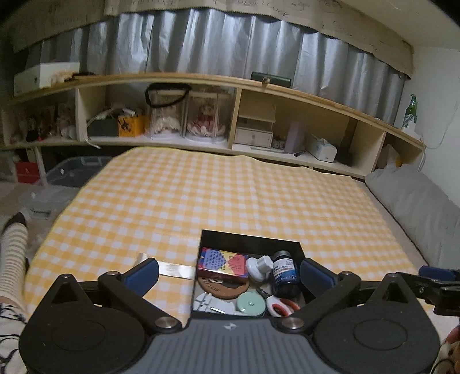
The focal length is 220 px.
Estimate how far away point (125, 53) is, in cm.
80.1
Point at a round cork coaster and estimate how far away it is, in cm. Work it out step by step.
Position in the image: (224, 290)
Edge pixels: (201, 287), (247, 290)
Span in the image = √((247 − 201)² + (290 − 287)²) = 46 px
True span ≈ 8.1 cm
Distance from the camera = focal length × true span ÷ span in the image = 220 × 8.1 ÷ 46 = 38.7 cm
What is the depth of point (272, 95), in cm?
87.5
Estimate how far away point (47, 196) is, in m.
0.594
